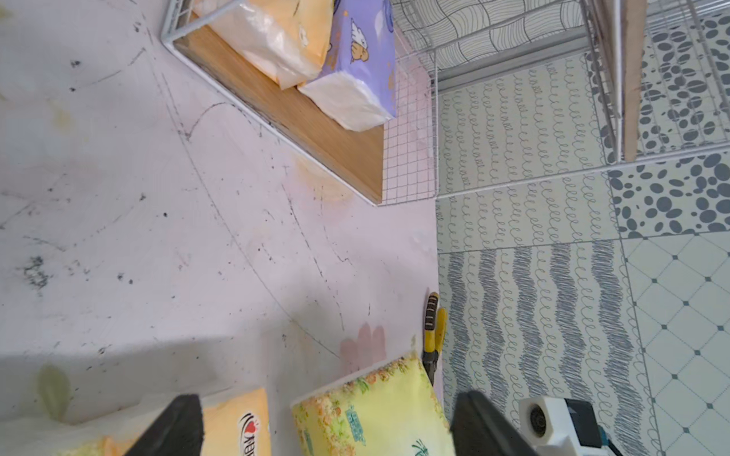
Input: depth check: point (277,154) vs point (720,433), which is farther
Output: point (720,433)
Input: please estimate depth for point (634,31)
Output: 8.7 inches
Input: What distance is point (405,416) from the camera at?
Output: 10.4 inches
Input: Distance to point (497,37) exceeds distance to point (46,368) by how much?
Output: 21.6 inches
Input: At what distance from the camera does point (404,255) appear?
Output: 21.5 inches
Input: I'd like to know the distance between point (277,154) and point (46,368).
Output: 8.2 inches
